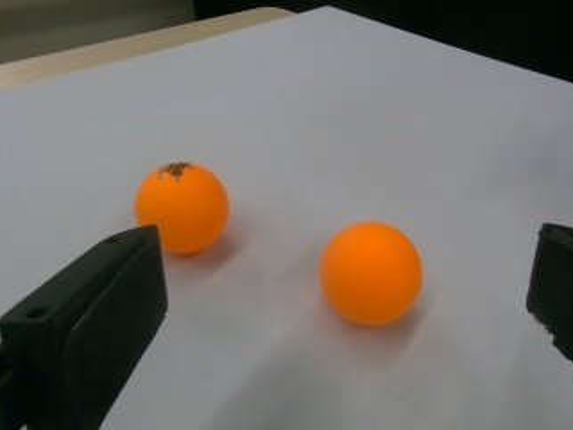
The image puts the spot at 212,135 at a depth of two hundred fifty-eight millimetres.
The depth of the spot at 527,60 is six hundred seventy-two millimetres.
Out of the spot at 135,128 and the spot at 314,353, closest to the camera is the spot at 314,353.
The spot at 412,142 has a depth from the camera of two hundred sixty-four millimetres.
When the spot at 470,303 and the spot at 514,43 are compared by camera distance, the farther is the spot at 514,43.
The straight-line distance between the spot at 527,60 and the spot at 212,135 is six hundred seventy-four millimetres.
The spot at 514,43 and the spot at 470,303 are seven hundred three millimetres apart.
